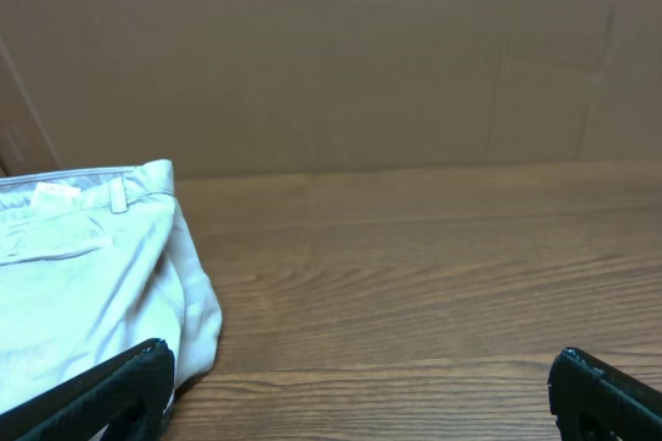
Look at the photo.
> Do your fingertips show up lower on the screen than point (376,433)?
no
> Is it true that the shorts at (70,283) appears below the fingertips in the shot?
no
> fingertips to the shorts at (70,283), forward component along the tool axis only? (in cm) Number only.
15.3
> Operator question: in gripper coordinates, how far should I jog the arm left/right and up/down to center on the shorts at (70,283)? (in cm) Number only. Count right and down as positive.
-20.2, 8.5
